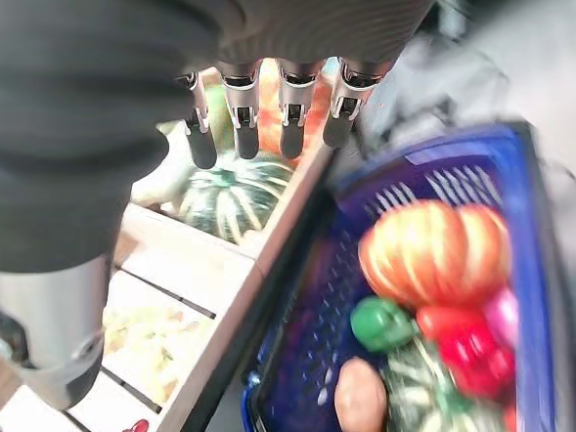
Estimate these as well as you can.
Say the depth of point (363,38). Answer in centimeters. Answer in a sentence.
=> From the lens, point (363,38) is about 8.6 centimeters away.
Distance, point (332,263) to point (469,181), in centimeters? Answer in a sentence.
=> A string stretched from point (332,263) to point (469,181) would measure 23.6 centimeters.
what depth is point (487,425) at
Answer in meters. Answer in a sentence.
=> Measured from the camera, point (487,425) is 0.388 meters away.
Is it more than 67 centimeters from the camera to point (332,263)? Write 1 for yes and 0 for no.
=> 0
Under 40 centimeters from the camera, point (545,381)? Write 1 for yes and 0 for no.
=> 1
